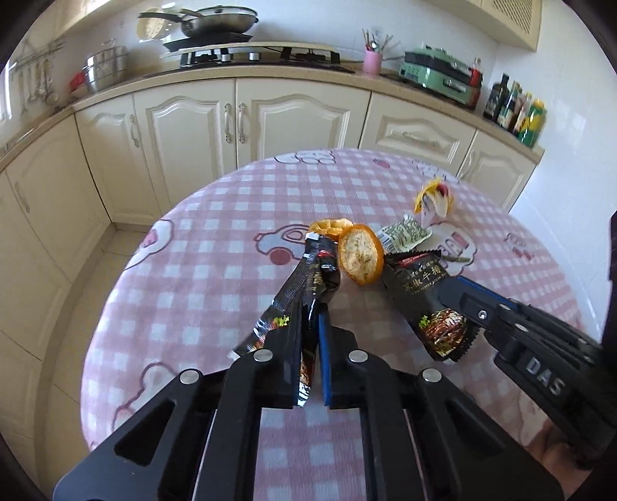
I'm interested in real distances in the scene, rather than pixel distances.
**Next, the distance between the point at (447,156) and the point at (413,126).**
18.0 cm

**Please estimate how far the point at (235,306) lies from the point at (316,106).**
66.9 cm

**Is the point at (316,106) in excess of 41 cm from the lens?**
Yep

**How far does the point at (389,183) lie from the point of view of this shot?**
27.2 cm

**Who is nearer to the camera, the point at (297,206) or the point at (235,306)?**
The point at (235,306)

